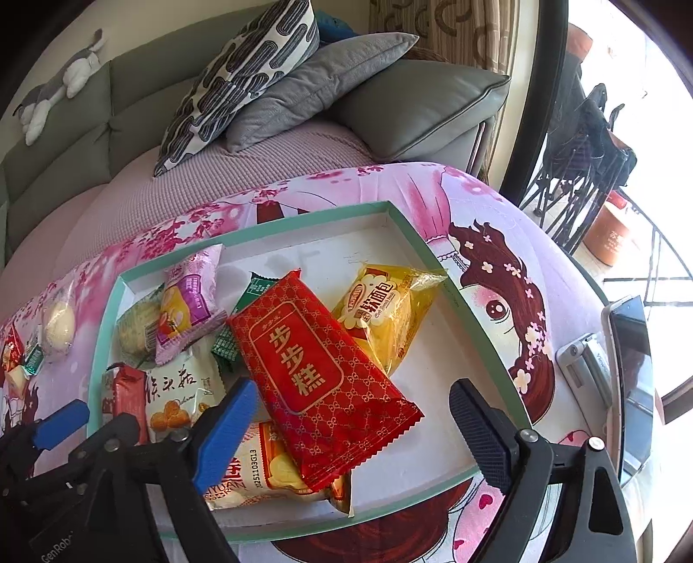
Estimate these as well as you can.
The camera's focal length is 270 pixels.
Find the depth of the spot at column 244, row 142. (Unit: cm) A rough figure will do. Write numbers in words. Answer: thirty-seven centimetres
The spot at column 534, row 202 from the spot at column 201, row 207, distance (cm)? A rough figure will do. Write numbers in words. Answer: one hundred twenty-seven centimetres
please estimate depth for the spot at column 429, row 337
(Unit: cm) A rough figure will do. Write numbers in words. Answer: nineteen centimetres
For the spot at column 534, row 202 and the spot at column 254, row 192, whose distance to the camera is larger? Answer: the spot at column 534, row 202
